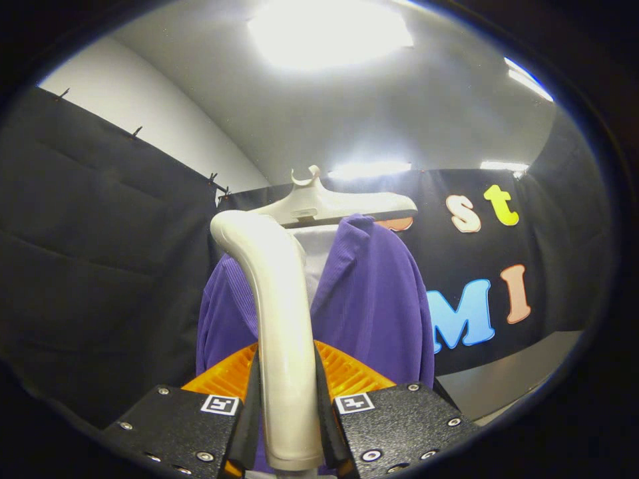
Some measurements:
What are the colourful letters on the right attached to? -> A black cloth backdrop
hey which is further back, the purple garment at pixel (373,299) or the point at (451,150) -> The point at (451,150)
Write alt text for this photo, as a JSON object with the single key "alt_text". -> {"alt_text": "Wide-angle gripper view of purple clothing on a white hanger, with black curtains and colourful letters behind."}
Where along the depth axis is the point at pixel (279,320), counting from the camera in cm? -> Approximately 10.8 centimetres
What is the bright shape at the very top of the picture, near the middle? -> It is a bright ceiling light.
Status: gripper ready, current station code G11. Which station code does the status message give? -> The station code given is G11.
